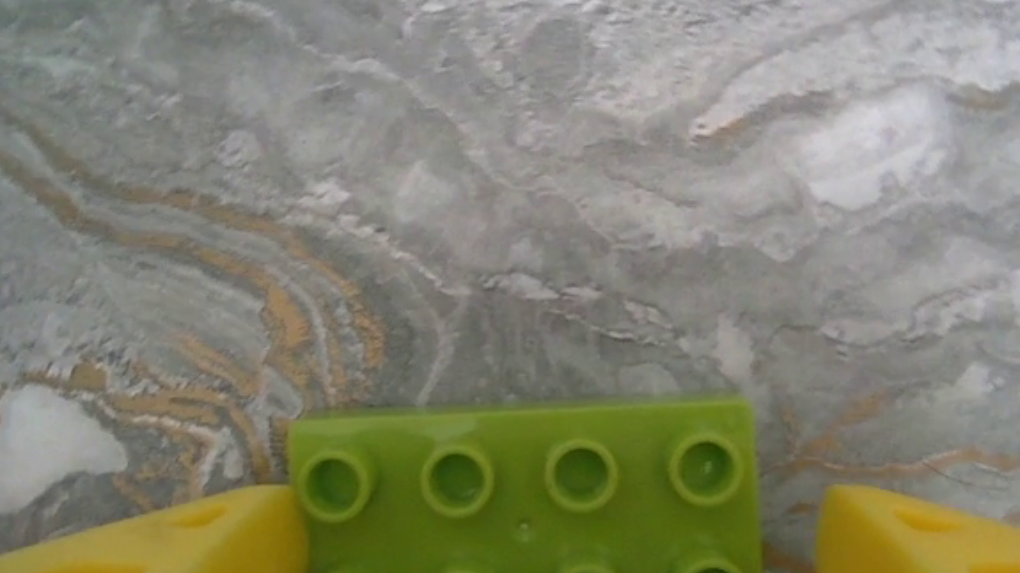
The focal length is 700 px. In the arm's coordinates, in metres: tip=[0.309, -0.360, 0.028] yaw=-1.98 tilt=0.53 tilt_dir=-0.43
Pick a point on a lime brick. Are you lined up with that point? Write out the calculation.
Lime brick: at (525, 520)
Spot straight below the gripper: (557, 524)
Gap right in the picture ~ -0.004 m
Gap up in the picture ~ 0.000 m
Picture right, in the arm's axes = (cos(yaw), sin(yaw)) = (cos(-1.98), sin(-1.98)) = (-0.398, -0.917)
Picture up, in the arm's axes = (-sin(yaw), cos(yaw)) = (0.917, -0.398)
Move = gap right * picture right + gap up * picture up = -0.004 * (-0.398, -0.917) + 0.000 * (0.917, -0.398) = (0.002, 0.004) m
Goal = tip + move = (0.309, -0.360) + (0.002, 0.004) = (0.311, -0.356) m
Distance to move = sqrt(0.002**2 + 0.004**2) = 0.004 m
Lined up (within 0.02 m)? 0.004 < 0.02, so yes
